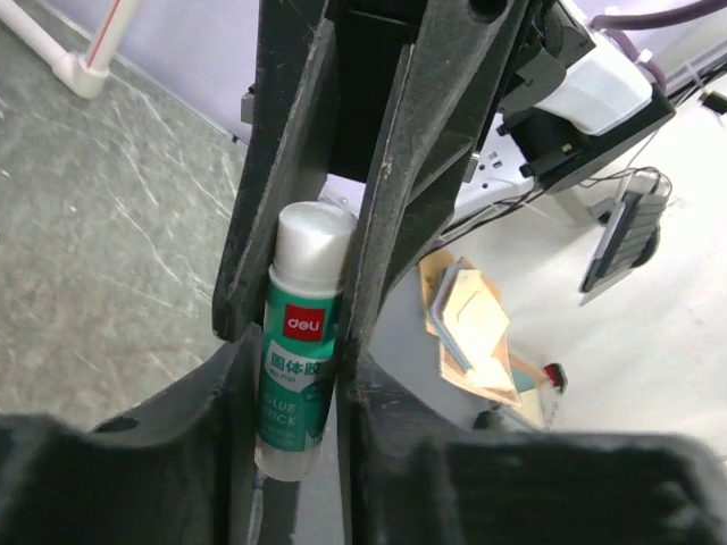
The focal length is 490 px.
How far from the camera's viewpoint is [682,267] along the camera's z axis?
1.308 meters

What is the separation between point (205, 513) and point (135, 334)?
0.453 meters

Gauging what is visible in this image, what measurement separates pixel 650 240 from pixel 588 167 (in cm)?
60.1

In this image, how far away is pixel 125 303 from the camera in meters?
0.478

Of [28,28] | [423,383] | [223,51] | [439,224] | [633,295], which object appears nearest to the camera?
[439,224]

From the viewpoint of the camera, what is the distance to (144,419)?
7.5cm

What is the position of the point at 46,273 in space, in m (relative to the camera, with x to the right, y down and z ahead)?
(-0.297, 0.000, 0.433)

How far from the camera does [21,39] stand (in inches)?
20.88

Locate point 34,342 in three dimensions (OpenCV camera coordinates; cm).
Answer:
(-28.5, 6.1, 40.0)

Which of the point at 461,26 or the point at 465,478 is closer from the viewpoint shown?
the point at 465,478

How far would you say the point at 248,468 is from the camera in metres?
0.107

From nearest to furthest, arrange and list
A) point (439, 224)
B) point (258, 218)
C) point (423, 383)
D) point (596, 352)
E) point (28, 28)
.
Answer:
point (258, 218), point (439, 224), point (28, 28), point (423, 383), point (596, 352)

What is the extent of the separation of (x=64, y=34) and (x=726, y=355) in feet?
6.303

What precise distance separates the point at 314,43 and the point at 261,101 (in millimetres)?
16

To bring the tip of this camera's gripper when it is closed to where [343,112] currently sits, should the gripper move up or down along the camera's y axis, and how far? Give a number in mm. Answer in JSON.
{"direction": "up", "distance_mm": 67}

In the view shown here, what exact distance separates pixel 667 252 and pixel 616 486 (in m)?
1.422

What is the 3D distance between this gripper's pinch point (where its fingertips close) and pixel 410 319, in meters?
0.699

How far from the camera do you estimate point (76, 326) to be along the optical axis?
0.431m

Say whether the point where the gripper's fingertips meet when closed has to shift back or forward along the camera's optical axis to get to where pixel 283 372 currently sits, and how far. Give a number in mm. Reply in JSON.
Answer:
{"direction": "back", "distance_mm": 43}

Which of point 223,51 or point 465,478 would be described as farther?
point 223,51

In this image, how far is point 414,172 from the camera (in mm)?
102

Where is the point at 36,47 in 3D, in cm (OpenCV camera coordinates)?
(-37.2, -25.8, 52.6)

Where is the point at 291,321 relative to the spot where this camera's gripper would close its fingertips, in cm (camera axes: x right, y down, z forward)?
(0.4, -0.8, -4.9)

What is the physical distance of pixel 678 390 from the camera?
1783 mm

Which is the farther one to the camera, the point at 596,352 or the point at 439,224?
the point at 596,352

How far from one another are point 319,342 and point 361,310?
1.2cm

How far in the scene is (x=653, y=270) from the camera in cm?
131.4
